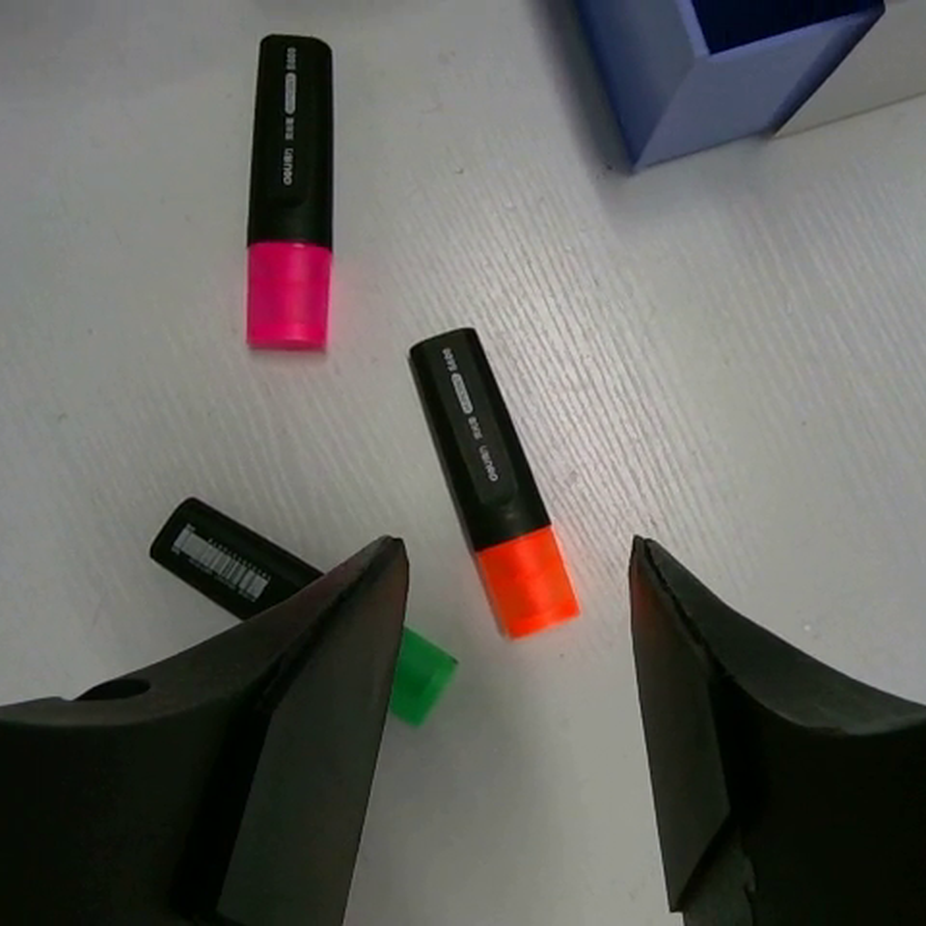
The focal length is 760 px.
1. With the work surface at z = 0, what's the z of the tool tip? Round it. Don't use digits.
five inches
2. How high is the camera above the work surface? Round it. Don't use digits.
ten inches
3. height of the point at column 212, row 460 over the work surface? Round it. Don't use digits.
zero inches
